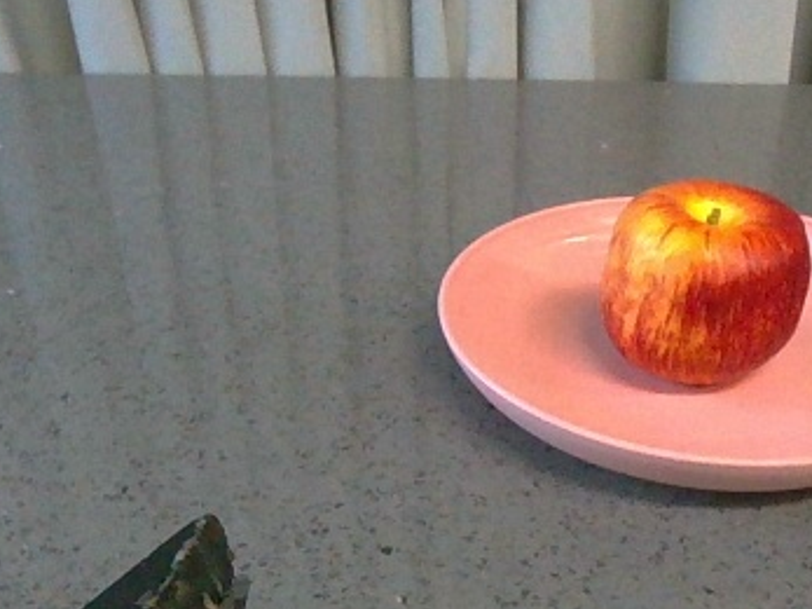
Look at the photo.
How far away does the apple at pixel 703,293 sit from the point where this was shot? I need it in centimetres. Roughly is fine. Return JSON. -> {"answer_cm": 29}
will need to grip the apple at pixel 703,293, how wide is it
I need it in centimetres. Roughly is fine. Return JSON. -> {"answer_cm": 7}
